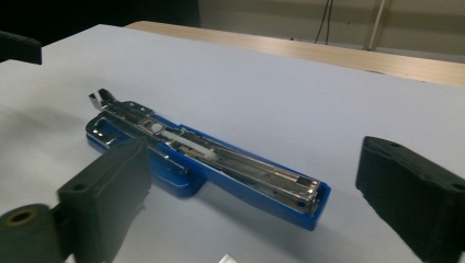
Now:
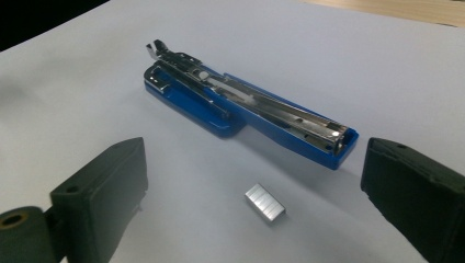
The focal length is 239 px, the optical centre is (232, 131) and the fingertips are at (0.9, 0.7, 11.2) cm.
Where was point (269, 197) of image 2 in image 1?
out of view
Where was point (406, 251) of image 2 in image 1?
out of view
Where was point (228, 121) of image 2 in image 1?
[187, 177]
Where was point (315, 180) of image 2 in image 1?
[289, 240]
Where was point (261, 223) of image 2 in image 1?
out of view
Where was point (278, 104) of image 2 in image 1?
[241, 158]
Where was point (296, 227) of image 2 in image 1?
out of view
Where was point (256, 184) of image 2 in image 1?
[225, 255]
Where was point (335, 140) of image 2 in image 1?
[308, 198]
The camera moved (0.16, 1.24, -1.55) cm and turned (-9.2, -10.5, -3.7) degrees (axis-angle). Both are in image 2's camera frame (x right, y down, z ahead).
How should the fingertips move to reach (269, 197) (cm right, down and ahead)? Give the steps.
Same point in image 1: out of view, so can't triangulate
Depth by eye ≈ 14.7 cm
Right of the camera = (x - centre x) · depth / focal length = (269 - 232) · 14.7 / 239 = 2.3 cm
Down from the camera = (y - centre y) · depth / focal length = (197 - 131) · 14.7 / 239 = 4.1 cm
From the fingertips = (right, down, depth) - fingertips = (2.3, 4.1, 14.7) - (0.9, 0.7, 11.2) = (1.4, 3.4, 3.5) cm
Between the fingers? no
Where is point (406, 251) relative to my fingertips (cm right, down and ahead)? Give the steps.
Same point in image 1: out of view, so can't triangulate
Depth by eye ≈ 12.1 cm
Right of the camera ≈ 8.9 cm
Down from the camera ≈ 6.2 cm
From the fingertips = (right, down, depth) - fingertips = (8.9, 6.2, 12.1) - (0.9, 0.7, 11.2) = (8.0, 5.5, 0.9) cm
Between the fingers? no
